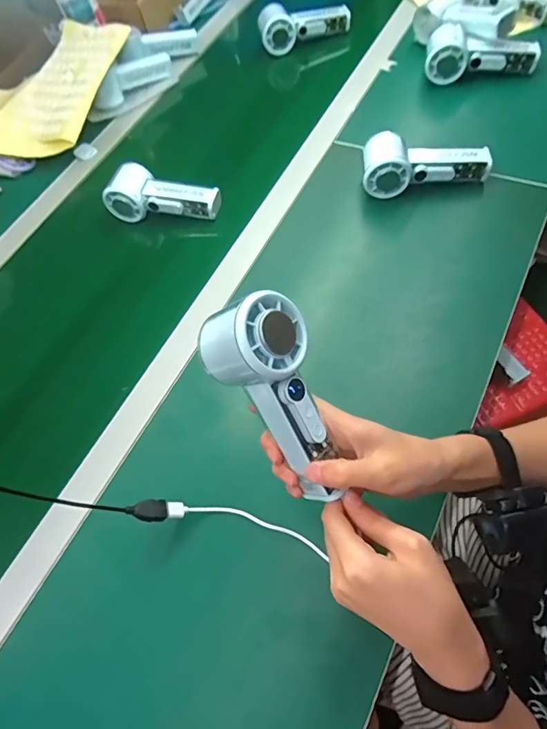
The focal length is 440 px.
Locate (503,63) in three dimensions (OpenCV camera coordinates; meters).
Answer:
(0.339, -0.444, 0.644)

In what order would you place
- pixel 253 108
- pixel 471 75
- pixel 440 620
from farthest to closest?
pixel 253 108
pixel 471 75
pixel 440 620

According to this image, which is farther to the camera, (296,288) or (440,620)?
(296,288)

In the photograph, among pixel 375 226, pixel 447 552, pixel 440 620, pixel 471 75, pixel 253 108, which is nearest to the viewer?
pixel 440 620

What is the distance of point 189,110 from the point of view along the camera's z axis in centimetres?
95.3

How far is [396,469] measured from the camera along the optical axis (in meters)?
0.296

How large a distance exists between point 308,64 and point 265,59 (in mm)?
89

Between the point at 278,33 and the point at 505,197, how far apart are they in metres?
0.510

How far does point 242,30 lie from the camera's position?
1008 millimetres

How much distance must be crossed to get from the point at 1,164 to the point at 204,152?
450 millimetres

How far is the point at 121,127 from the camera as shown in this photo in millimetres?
761

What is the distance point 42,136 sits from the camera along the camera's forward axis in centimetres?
71.0

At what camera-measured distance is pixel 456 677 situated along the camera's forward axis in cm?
27.5

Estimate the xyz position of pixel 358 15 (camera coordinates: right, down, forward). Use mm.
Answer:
(322, -1317, 1649)

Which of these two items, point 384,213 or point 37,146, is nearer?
point 384,213

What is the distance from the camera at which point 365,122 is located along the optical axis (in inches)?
32.37

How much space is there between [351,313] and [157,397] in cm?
23.5

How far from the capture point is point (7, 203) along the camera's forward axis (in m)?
0.733

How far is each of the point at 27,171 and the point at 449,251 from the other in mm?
689

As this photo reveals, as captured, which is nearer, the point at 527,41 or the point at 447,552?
the point at 447,552

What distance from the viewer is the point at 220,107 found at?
0.937 metres

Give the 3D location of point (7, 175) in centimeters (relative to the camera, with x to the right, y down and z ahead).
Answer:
(-44.4, -31.6, 72.8)
